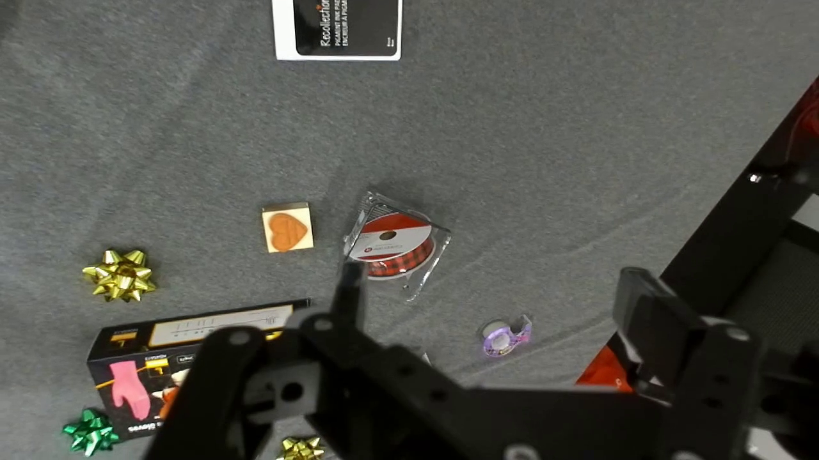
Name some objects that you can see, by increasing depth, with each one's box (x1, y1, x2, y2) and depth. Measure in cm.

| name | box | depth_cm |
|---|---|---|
| red plaid ribbon spool | [367, 238, 434, 277] | 49.2 |
| gold gift bow | [83, 249, 156, 302] | 51.0 |
| wooden heart stamp | [262, 203, 314, 252] | 52.7 |
| green gift bow | [62, 408, 120, 457] | 60.0 |

